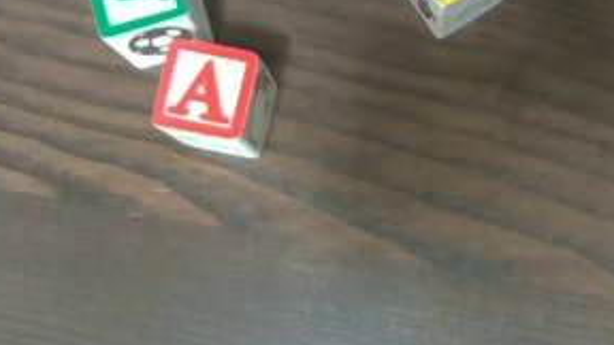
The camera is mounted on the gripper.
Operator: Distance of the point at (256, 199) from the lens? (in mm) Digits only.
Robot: 257
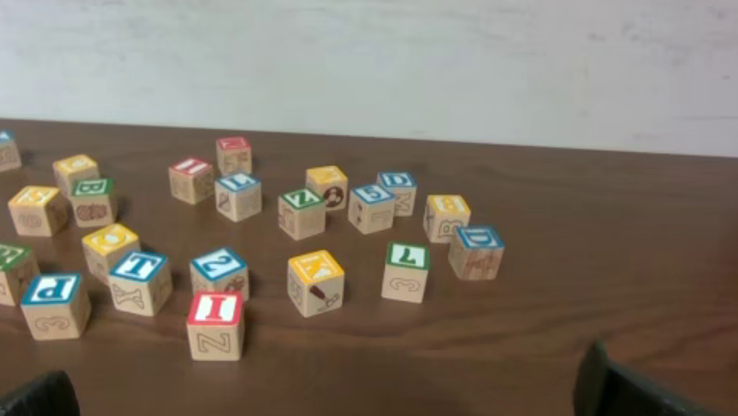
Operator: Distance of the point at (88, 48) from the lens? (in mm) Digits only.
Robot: 544
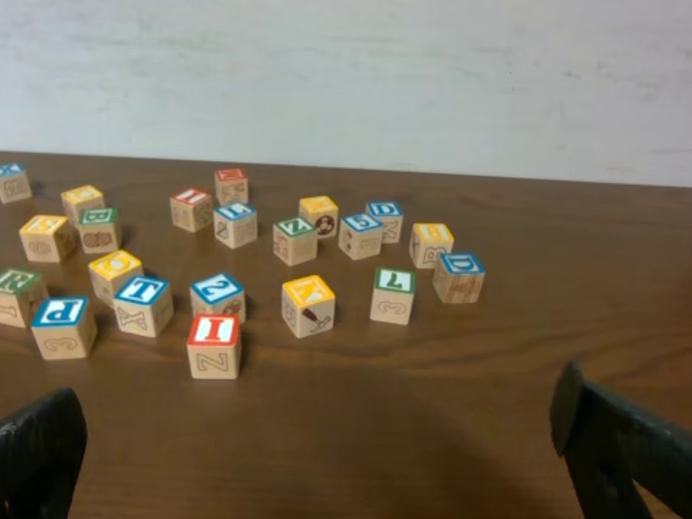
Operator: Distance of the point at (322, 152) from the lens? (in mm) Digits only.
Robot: 594
